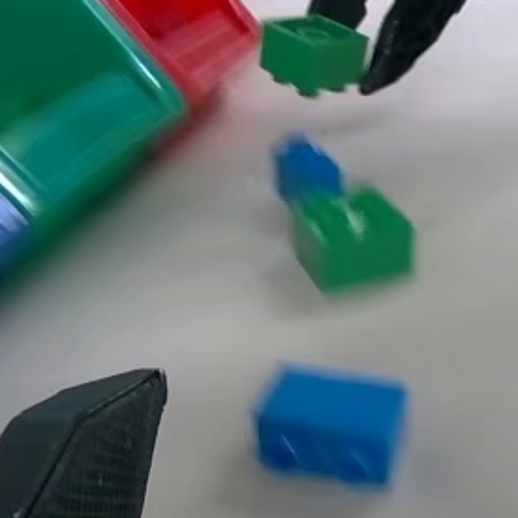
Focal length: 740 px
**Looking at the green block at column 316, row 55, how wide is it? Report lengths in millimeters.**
49

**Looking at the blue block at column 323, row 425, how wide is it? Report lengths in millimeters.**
33

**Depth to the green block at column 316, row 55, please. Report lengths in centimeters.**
32.3

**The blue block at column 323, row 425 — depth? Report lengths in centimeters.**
16.2

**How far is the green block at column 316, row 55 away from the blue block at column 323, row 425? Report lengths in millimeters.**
218

